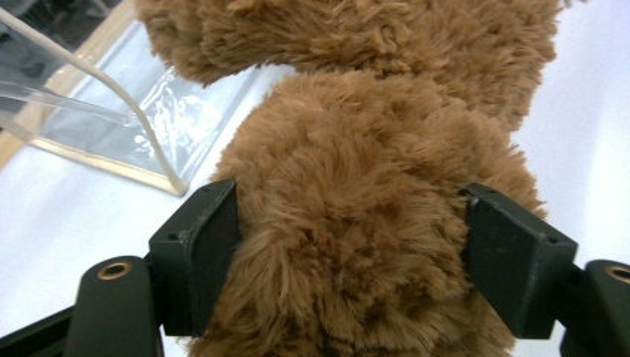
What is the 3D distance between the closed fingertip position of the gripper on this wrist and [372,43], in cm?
6.2

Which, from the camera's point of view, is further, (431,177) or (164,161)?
(164,161)

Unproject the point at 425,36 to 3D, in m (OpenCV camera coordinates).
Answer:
(0.044, -0.056, 0.127)

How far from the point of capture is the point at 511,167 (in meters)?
0.103

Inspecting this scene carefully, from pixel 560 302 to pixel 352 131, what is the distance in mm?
63

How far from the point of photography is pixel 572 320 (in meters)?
0.063

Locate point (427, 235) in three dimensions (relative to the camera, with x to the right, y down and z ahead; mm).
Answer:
(30, 15, 87)

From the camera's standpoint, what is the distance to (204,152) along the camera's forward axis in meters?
0.266

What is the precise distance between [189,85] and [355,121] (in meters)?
0.259

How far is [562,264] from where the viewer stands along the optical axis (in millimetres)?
66

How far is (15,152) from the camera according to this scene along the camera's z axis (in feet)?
1.049

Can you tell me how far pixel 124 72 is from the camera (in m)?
0.341

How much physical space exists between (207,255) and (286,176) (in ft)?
0.100

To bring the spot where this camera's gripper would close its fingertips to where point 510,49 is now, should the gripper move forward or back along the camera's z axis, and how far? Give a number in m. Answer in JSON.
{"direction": "forward", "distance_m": 0.024}

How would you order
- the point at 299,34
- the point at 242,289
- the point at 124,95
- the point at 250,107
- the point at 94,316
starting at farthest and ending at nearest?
the point at 250,107, the point at 124,95, the point at 299,34, the point at 242,289, the point at 94,316

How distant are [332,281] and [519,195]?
67mm

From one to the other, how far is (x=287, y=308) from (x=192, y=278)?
0.026 metres

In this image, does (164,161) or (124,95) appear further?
(164,161)

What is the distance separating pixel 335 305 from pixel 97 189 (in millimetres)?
270

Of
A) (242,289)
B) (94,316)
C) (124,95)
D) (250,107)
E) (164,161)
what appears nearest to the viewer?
(94,316)

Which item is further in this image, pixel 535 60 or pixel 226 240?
pixel 535 60

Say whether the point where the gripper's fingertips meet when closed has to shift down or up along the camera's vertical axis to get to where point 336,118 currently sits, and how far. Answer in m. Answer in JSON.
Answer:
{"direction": "up", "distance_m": 0.026}

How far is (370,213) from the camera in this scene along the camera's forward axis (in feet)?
0.286

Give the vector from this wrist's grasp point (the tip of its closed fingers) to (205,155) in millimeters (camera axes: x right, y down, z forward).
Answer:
(-99, -26, 150)

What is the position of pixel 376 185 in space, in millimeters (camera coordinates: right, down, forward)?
(17, 2, 89)

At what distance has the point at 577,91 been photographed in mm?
219

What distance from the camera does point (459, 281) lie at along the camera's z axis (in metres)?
0.087
